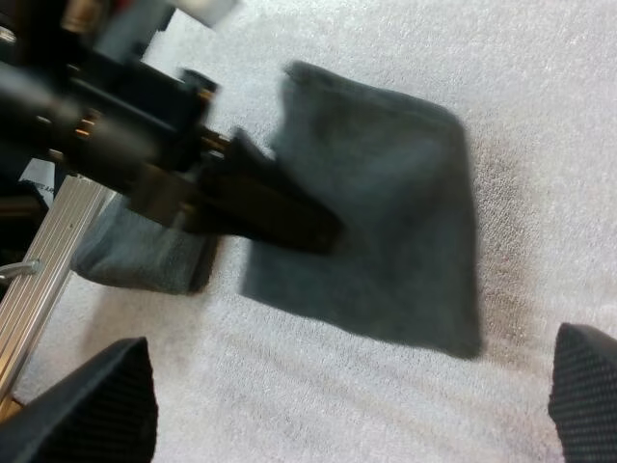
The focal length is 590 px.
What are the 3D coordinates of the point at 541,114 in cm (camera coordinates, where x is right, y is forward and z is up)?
(18.6, 48.6, 10.4)

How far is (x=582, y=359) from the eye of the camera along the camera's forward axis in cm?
9.1

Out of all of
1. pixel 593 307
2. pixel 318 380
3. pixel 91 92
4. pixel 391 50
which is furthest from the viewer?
pixel 391 50

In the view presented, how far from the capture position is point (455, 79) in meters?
0.54

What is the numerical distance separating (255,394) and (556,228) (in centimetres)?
28.3

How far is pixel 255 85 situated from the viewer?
667mm

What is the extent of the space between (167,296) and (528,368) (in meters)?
0.36

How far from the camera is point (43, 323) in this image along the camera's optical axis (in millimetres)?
684

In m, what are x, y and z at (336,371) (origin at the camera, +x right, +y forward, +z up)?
(0.018, 0.485, -0.108)

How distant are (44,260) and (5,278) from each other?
0.06m

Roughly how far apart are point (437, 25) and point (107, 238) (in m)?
0.40

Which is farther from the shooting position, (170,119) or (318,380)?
(318,380)

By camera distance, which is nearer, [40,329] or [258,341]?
[258,341]

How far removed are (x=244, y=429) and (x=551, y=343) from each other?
26.1cm

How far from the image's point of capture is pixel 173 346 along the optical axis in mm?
579

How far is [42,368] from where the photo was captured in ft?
2.16

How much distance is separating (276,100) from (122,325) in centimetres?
29.1

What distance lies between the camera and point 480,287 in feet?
1.49

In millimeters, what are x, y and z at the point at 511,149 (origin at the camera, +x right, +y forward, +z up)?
(161, 487, 75)

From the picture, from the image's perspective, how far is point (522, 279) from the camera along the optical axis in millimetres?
441

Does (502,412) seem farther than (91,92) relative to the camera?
Yes

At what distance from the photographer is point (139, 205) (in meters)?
0.27

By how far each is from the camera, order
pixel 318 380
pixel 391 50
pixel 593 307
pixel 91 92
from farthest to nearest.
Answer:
1. pixel 391 50
2. pixel 318 380
3. pixel 593 307
4. pixel 91 92
